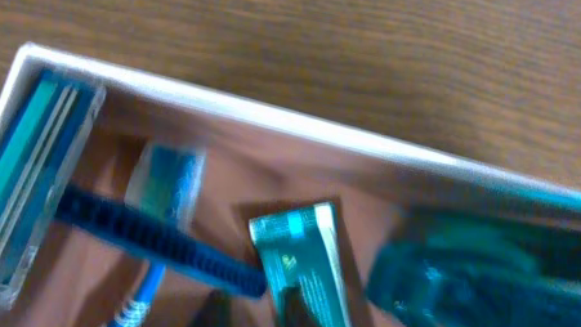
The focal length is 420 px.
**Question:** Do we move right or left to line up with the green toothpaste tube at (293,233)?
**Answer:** right

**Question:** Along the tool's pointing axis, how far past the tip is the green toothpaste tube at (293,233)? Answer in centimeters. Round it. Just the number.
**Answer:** 6

